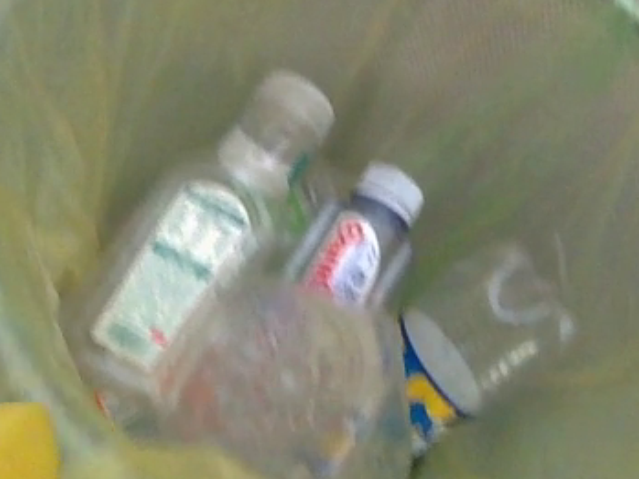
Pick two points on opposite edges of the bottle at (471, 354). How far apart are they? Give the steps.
Physical size ~ 5.7 cm
Edge pixels: (425, 295), (504, 396)
Apparent size = sqrt((504 - 425)**2 + (396 - 295)**2) = 128 px
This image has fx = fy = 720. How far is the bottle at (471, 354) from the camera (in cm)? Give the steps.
Depth = focal length * physical size / apparent size = 720 * 5.7 / 128 = 32.1 cm
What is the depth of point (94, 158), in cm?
26.3
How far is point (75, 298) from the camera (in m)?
0.28
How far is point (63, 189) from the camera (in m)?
0.24
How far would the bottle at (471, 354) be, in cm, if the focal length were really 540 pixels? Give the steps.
Depth = focal length * physical size / apparent size = 540 * 5.7 / 128 = 24.0 cm
